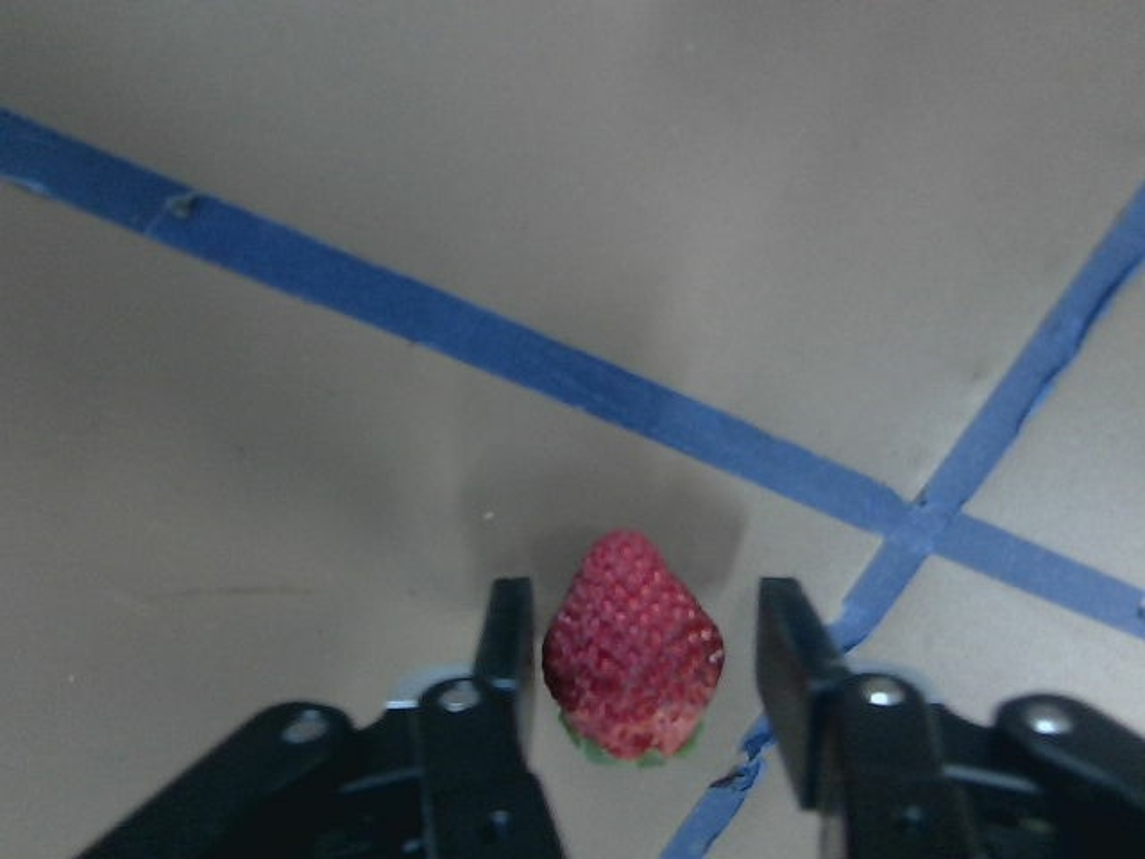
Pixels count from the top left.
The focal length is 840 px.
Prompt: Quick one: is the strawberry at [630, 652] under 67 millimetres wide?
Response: yes

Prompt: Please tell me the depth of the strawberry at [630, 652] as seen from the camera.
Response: 0.13 metres

